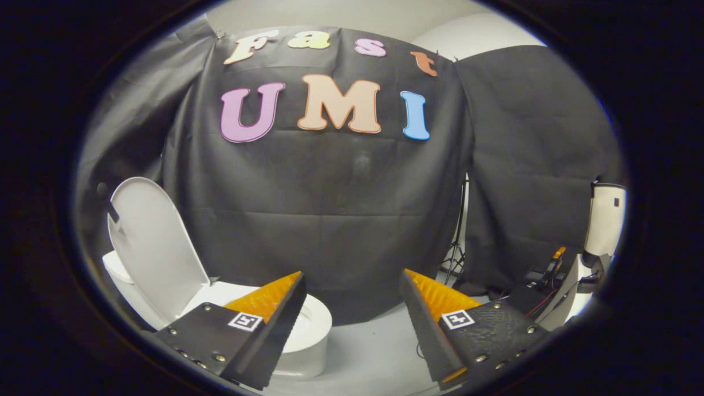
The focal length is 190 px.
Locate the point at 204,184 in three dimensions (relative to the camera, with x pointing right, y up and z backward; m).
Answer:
(-0.662, 0.077, -0.653)

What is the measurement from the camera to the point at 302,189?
29.89 inches

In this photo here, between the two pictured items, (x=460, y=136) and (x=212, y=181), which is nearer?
(x=212, y=181)

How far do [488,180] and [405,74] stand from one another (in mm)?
821

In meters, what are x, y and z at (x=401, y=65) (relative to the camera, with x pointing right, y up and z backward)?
(0.267, 0.845, -0.760)

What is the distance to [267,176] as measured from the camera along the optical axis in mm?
719

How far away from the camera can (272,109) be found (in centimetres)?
67.1

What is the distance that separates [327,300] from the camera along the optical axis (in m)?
0.853

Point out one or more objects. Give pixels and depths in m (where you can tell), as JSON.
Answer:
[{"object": "black cloth wall", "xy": [351, 219], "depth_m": 0.818}, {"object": "light stand", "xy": [457, 241]}, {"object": "toilet", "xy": [314, 328]}]

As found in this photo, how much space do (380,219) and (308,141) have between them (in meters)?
0.505

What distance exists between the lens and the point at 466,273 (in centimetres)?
106.2

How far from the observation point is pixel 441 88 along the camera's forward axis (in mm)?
842

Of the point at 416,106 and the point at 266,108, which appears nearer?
the point at 266,108

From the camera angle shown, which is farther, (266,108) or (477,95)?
(477,95)

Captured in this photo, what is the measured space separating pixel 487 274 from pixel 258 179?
1479mm

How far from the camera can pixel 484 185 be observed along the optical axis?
0.893 m

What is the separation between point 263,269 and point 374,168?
0.748 metres

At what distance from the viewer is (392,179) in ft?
2.779
